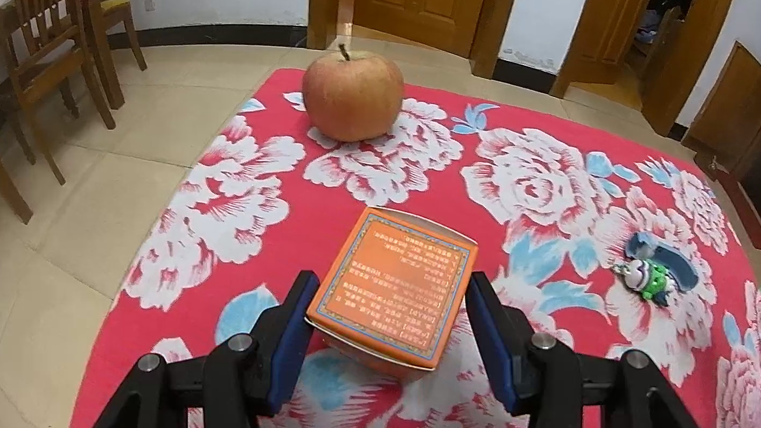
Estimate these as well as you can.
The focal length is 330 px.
If the apple located at (x=353, y=95) started tipping sideways toward the small green toy located at (x=649, y=275), which side of the apple located at (x=353, y=95), left or right as the camera sees it, would need a brace? Return JSON. -> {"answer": "right"}
Nudge the small green toy located at (x=649, y=275) a little leftward in the picture: are the apple located at (x=353, y=95) and the small green toy located at (x=649, y=275) then closer together or further apart? Return JSON. -> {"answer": "closer together"}
